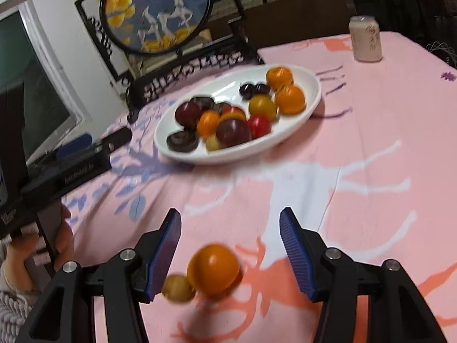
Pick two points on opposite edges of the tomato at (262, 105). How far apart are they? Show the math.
Physical size ~ 3.6 cm
Endpoints: (249, 101), (277, 111)
Size in pixels = sqrt((277 - 249)**2 + (111 - 101)**2) = 30 px
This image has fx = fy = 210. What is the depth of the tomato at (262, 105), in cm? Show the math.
Distance = focal length * physical size / size in pixels = 210 * 3.6 / 30 = 25.2 cm
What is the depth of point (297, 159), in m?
0.219
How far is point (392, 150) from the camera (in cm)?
16.9
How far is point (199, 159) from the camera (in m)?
0.224
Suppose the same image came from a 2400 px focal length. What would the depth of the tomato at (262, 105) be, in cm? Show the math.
Distance = focal length * physical size / size in pixels = 2400 * 3.6 / 30 = 288.0 cm
